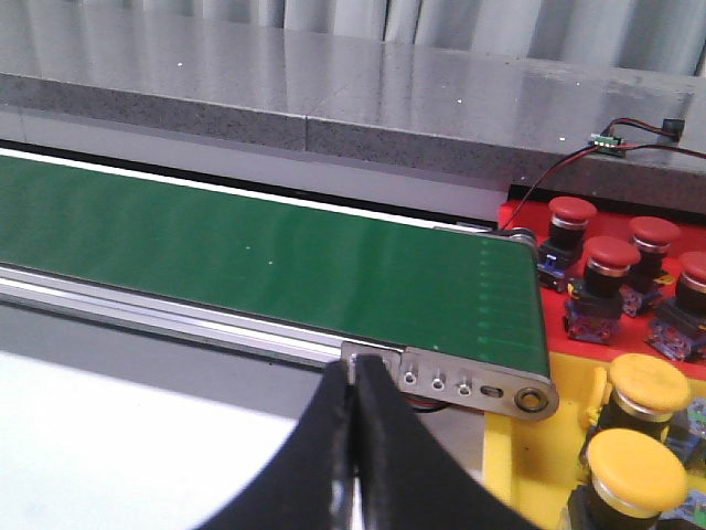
How far is the long green belt near (276, 260) to the bright red tray near (523, 216)?
(A) 61 centimetres (B) 31 centimetres (C) 16 centimetres
Answer: (B)
What's the spatial distance between the yellow tray near (520, 463) and the spot at (277, 157)?
(A) 21 centimetres (B) 41 centimetres
Answer: (B)
How far off is the spot at (484, 293) from whoever took this picture?
(A) 34 centimetres (B) 21 centimetres (C) 12 centimetres (D) 57 centimetres
Answer: (A)
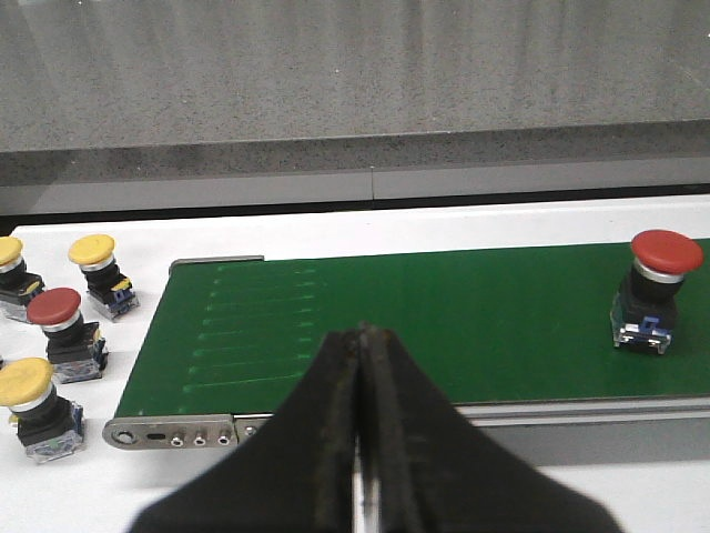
How far is the spot at (650, 436) to the spot at (101, 375)?
(A) 20 centimetres (B) 9 centimetres (C) 89 centimetres (D) 42 centimetres
Answer: (D)
What's the spatial distance between the spot at (331, 146) and the red button near (61, 324)?
(A) 30 centimetres (B) 119 centimetres (C) 15 centimetres (D) 60 centimetres
Answer: (A)
How far off is the red button near (61, 324) from whoever took this picture?
(A) 20 centimetres (B) 10 centimetres (C) 41 centimetres
Answer: (C)
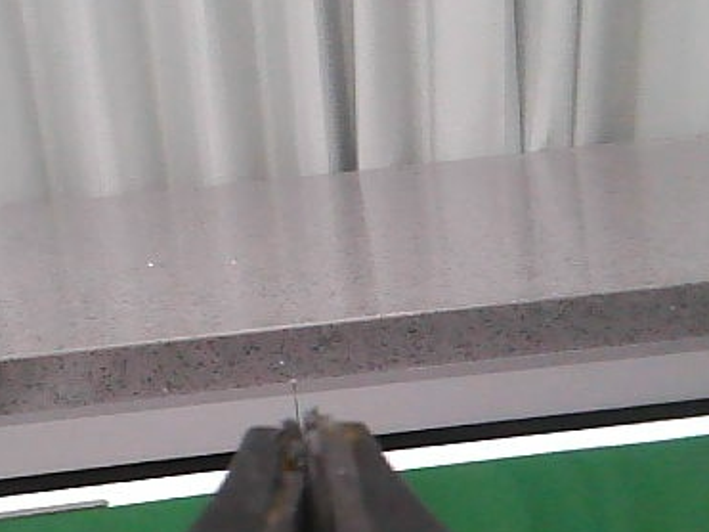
How far is the spot at (232, 161) to the spot at (10, 140)?
(A) 48 centimetres (B) 25 centimetres (C) 7 centimetres (D) 13 centimetres
Answer: (B)
What's the spatial distance between the spot at (388, 326) and the spot at (690, 69)?
(A) 128 centimetres (B) 91 centimetres (C) 65 centimetres
Answer: (C)
How far off is the spot at (666, 513) from whoever took this picture?
(A) 40 centimetres (B) 28 centimetres
Answer: (A)
